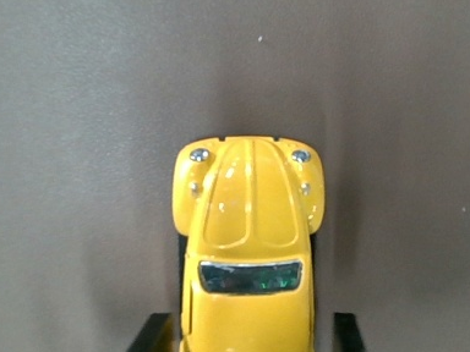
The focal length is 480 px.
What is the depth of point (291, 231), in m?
0.13
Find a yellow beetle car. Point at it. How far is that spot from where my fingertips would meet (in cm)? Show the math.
Where the fingertips would meet: at (251, 336), depth ≈ 16.4 cm
Yellow beetle car: at (246, 193), depth ≈ 12.9 cm
Ahead = object depth - fingertip depth = 12.9 - 16.4 = -3.5 cm
Right of the fingertips ≈ 0.1 cm
Down from the fingertips ≈ -5.2 cm
Distance = sqrt(ahead^2 + right^2 + down^2) = sqrt((-3.5)^2 + 0.1^2 + (-5.2)^2) = 6.3 cm
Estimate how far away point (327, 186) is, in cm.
16.2
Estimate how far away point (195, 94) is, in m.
0.15
